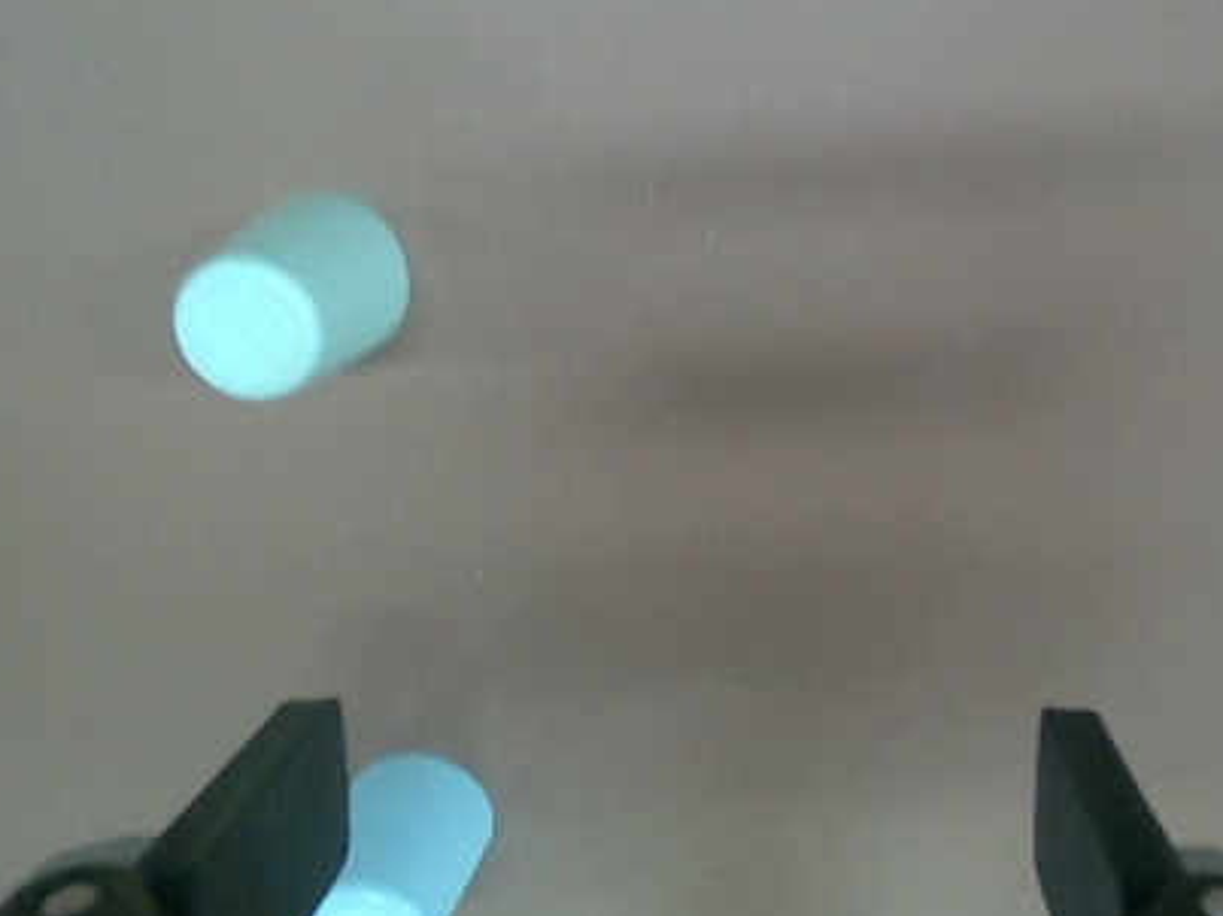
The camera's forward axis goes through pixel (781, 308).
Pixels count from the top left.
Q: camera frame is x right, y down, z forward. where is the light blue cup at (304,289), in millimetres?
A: (-180, -7, 442)
